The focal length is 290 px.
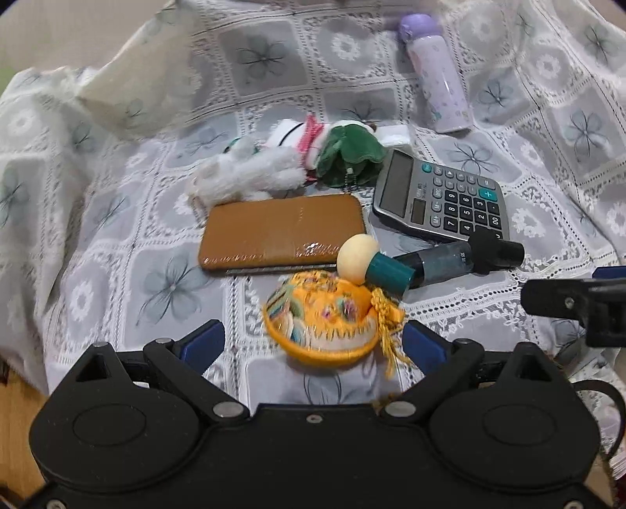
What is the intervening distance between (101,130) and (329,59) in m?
0.374

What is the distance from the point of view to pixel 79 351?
211 mm

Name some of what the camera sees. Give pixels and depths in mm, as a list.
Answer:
- pouch (324,321): 162 mm
- wallet (281,231): 260 mm
- cloth (117,235): 291 mm
- calculator (442,195): 283 mm
- brush (422,261): 225 mm
- bottle (439,74): 332 mm

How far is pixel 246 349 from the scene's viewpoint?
0.209 metres

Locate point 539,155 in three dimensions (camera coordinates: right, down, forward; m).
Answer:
(0.347, -0.155, 0.334)

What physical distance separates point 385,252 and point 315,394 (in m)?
0.138

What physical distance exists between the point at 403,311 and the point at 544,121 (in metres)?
0.380

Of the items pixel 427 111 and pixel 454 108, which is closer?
pixel 454 108

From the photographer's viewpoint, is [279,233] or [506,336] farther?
[279,233]

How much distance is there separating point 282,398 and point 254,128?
1.266ft

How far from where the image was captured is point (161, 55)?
0.302m

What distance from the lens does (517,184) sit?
300 mm

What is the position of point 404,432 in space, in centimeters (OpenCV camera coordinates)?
(1.9, 3.8, 5.2)

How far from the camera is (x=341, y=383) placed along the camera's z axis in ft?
0.619

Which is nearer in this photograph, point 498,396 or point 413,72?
point 498,396

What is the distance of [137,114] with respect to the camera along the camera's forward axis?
37.1cm

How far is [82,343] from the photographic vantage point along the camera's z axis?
8.48 inches

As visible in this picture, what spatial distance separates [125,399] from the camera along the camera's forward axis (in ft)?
0.177
